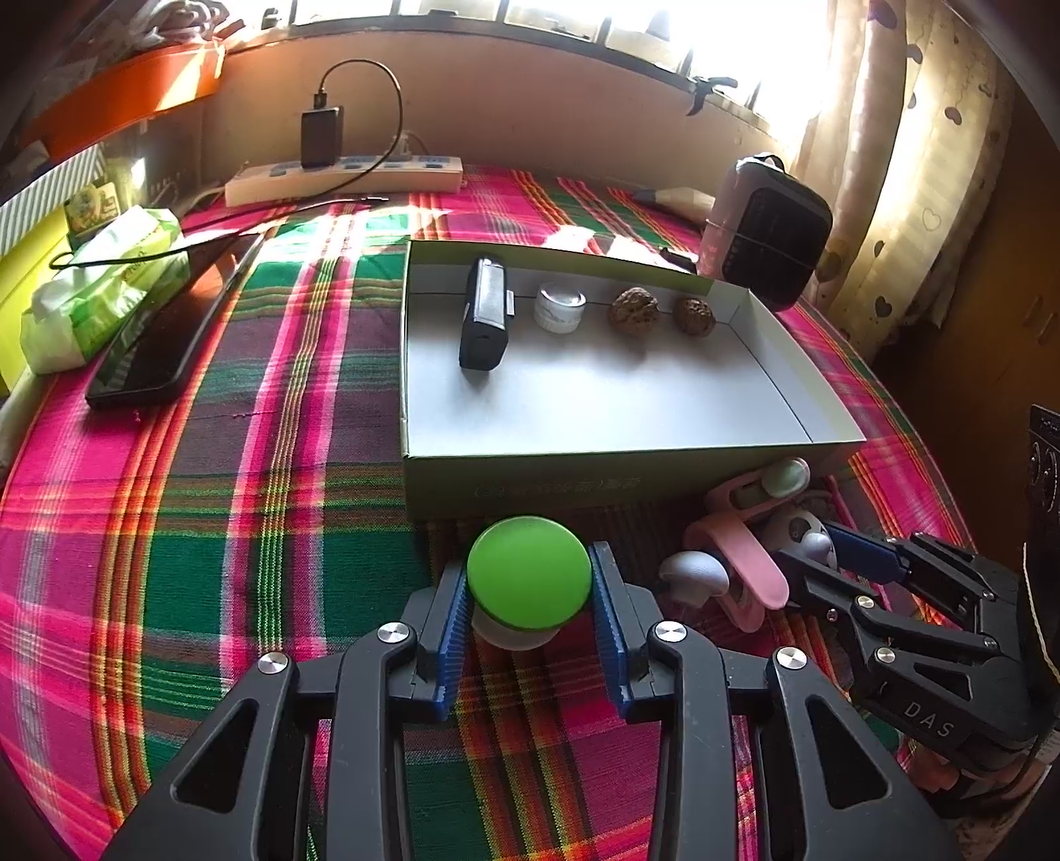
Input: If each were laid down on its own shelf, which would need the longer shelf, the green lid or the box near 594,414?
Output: the box
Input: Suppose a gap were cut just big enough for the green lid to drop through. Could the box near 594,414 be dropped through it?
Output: no
